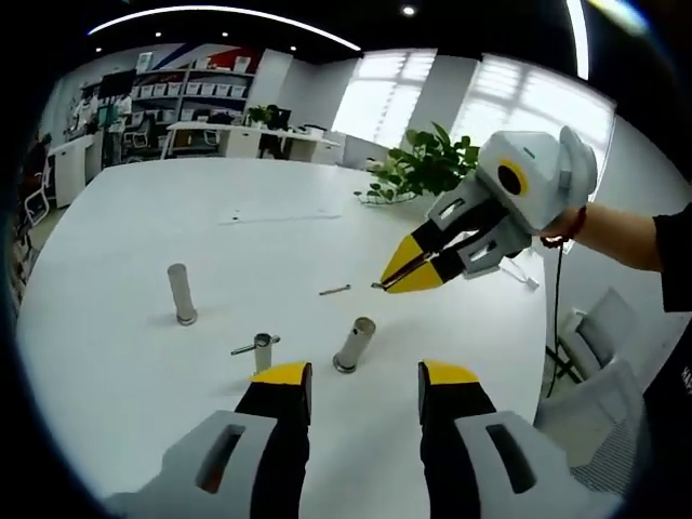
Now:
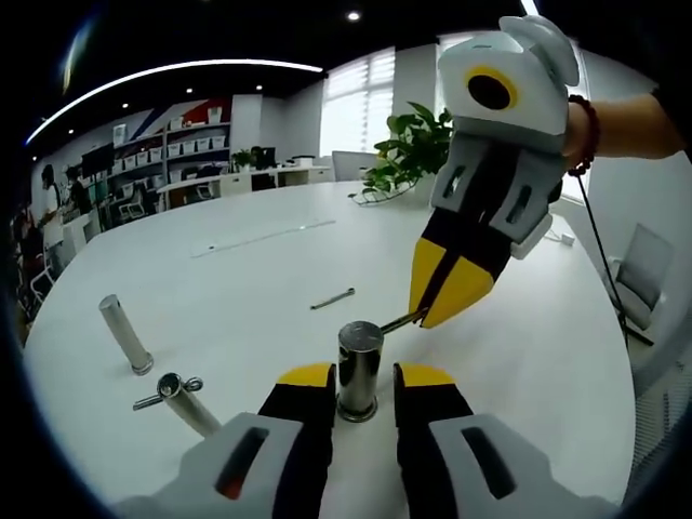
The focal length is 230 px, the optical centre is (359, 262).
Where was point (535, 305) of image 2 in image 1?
[477, 331]
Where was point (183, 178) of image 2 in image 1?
[193, 119]
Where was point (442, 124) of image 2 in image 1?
[455, 150]
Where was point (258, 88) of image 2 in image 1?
[292, 48]
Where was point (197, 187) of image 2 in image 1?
[205, 131]
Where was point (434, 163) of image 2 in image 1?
[436, 186]
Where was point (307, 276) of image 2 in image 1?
[316, 266]
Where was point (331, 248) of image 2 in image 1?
[335, 244]
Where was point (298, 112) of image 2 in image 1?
[324, 83]
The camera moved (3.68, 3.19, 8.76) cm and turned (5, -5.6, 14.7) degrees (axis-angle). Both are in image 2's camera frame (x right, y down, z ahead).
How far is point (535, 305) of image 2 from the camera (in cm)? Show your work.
Match in image 1: (477, 331)
Lens distortion: too large to triangulate
Depth: about 22.1 cm
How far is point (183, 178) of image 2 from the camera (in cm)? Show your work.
Match in image 1: (193, 119)
Lens distortion: too large to triangulate
Depth: about 343.4 cm
